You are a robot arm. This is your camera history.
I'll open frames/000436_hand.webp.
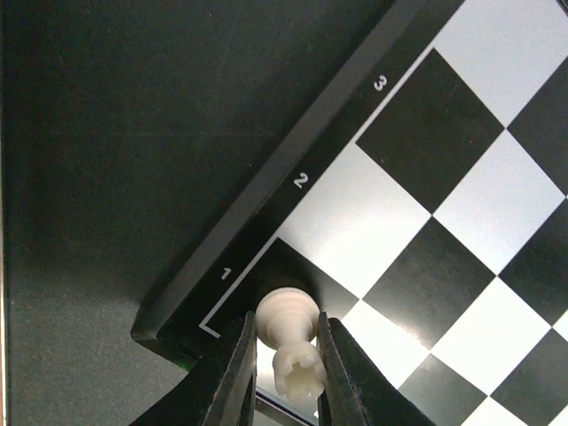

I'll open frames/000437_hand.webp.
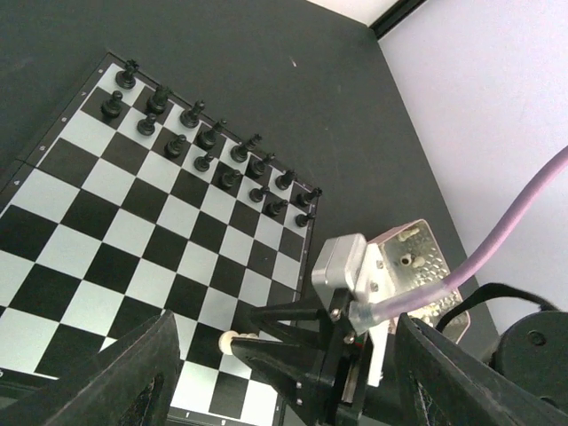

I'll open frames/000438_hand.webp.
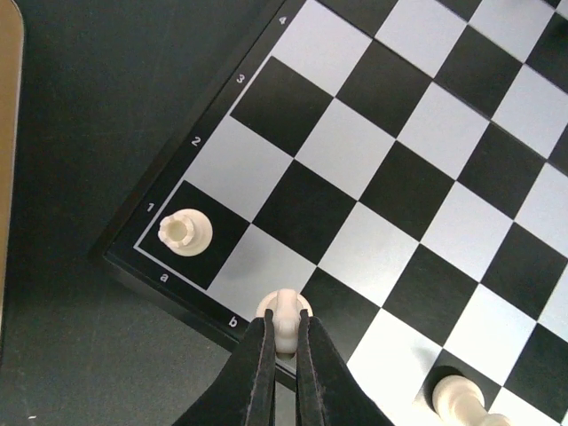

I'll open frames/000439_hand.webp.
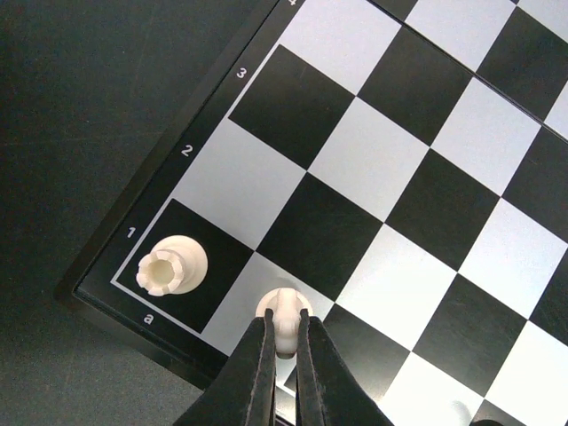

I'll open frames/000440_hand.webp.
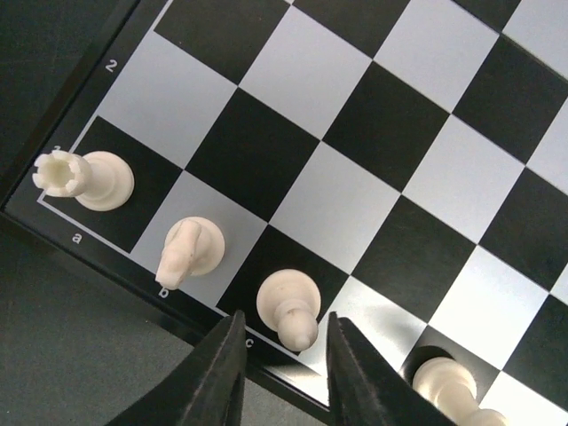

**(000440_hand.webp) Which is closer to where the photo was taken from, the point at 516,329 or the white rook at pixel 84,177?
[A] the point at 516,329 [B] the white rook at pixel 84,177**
B

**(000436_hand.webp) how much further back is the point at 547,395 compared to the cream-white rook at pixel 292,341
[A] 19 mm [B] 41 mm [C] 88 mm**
B

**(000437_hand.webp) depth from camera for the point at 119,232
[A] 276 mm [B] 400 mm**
A

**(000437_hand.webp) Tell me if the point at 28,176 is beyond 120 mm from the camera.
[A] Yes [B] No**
A

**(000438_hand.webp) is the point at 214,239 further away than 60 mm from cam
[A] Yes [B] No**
A

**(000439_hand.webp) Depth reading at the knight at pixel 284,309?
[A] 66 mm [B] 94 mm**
B

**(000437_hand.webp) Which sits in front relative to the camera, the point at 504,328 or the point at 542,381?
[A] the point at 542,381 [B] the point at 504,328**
A

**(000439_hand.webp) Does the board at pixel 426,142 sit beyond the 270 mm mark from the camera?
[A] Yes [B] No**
B

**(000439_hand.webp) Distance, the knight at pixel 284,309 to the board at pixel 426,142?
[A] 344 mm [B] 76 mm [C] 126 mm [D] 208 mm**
B

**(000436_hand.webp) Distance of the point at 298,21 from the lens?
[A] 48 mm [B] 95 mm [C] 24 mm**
B

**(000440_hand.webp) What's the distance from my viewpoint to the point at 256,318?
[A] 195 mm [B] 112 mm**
B

